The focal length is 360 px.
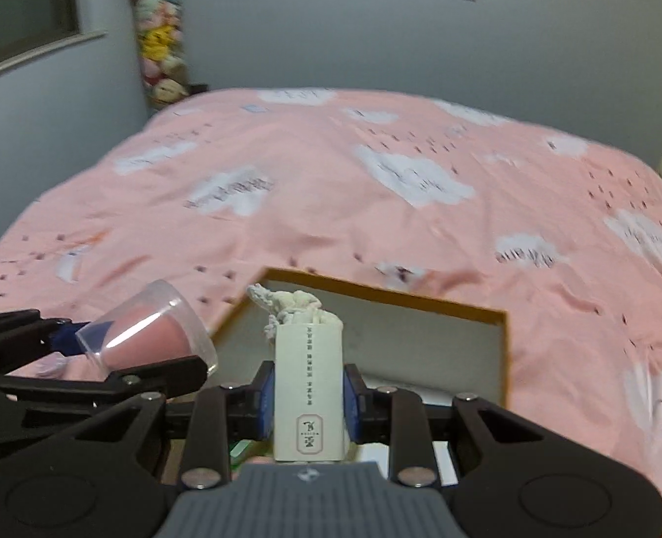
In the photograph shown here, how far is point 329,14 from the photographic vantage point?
1.618m

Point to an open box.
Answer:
(500, 347)

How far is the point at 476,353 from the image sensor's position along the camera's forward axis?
298 millimetres

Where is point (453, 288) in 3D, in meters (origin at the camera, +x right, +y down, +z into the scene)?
(0.161, 0.024, 0.465)

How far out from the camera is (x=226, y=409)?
3.36 inches

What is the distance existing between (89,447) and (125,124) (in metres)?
2.228

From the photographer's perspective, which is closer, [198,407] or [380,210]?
[198,407]

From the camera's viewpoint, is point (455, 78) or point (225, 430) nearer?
point (225, 430)

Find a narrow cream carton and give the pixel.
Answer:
[310, 393]

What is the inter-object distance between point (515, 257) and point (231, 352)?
44.9 cm

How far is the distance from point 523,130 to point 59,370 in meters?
1.211

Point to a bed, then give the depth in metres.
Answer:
(365, 189), 0.580 metres

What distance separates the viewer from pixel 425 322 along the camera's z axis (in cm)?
30.2

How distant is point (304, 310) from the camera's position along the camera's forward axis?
0.148 m

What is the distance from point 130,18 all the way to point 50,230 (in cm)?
177.5

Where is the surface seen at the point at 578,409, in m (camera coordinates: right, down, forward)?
(0.214, 0.116, 0.247)

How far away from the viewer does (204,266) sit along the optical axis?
0.460 meters

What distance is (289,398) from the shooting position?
12.0cm

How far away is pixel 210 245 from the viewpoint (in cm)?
52.5

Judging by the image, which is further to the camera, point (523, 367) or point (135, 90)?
point (135, 90)
